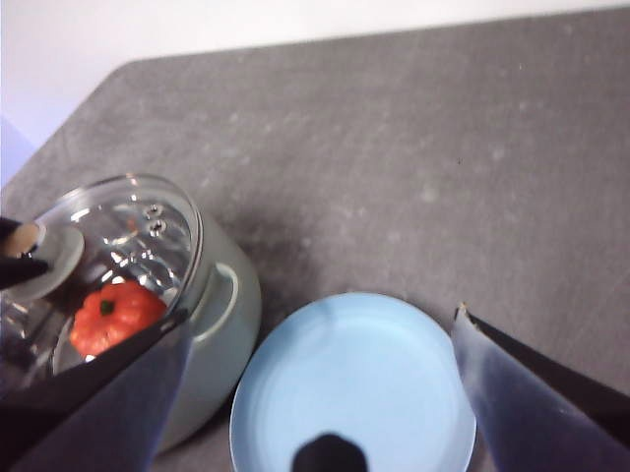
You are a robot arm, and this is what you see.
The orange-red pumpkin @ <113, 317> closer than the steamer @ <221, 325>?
No
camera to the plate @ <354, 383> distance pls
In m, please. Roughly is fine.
Roughly 0.38 m
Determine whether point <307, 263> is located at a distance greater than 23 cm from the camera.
Yes
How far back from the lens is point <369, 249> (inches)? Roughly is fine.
Roughly 18 in
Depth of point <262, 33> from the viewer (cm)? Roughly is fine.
Roughly 80 cm
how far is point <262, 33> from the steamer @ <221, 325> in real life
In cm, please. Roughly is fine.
Roughly 65 cm
